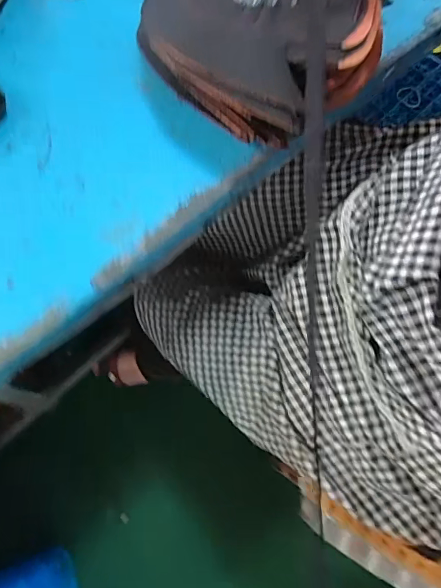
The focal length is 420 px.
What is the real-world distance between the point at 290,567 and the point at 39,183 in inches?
35.65

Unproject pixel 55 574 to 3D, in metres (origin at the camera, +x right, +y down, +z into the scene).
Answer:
(-0.291, 0.481, 0.782)

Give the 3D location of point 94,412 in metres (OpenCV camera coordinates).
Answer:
(-0.291, 0.265, 0.991)

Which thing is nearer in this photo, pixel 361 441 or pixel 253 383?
pixel 361 441

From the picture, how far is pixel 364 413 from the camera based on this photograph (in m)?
0.403

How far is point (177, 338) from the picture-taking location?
52.7cm

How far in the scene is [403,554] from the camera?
476mm

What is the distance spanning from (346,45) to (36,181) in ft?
0.858

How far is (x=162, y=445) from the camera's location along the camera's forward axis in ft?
3.321

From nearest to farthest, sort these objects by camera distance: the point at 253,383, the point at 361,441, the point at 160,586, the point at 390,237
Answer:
the point at 390,237
the point at 361,441
the point at 253,383
the point at 160,586

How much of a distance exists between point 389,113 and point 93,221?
31.6cm

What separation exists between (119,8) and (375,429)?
47.2cm

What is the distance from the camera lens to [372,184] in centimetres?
38.9

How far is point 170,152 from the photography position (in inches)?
13.61

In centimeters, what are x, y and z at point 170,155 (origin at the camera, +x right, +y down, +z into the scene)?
(-4.3, -11.9, 34.5)

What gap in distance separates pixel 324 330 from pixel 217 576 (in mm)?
741

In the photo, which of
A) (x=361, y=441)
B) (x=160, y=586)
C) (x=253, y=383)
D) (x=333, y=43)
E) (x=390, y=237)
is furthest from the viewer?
(x=160, y=586)

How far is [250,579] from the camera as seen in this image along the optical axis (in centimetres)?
93.1

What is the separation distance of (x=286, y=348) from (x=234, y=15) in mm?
310

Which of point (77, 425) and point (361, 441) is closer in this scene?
point (361, 441)

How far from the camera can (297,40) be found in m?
0.295

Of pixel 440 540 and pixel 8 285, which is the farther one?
pixel 440 540

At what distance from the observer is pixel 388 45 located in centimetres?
37.6
